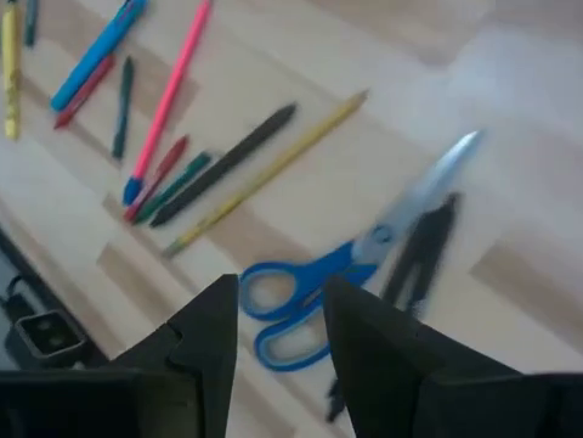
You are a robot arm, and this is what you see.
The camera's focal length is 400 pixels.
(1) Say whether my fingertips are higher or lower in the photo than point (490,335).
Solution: Higher
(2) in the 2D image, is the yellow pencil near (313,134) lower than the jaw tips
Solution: Nope
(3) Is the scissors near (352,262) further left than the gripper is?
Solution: Nope
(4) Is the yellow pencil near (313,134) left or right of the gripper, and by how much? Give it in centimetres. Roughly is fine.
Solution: Right 4 centimeters
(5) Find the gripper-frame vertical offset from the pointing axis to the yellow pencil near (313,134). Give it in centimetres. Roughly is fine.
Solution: Up 2 centimeters
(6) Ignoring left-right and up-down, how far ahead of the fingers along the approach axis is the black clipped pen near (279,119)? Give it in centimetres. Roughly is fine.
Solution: 19 centimeters
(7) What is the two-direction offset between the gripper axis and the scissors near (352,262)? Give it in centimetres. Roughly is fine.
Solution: Right 6 centimeters / down 6 centimeters
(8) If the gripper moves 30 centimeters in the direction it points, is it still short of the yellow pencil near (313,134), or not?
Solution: Nope
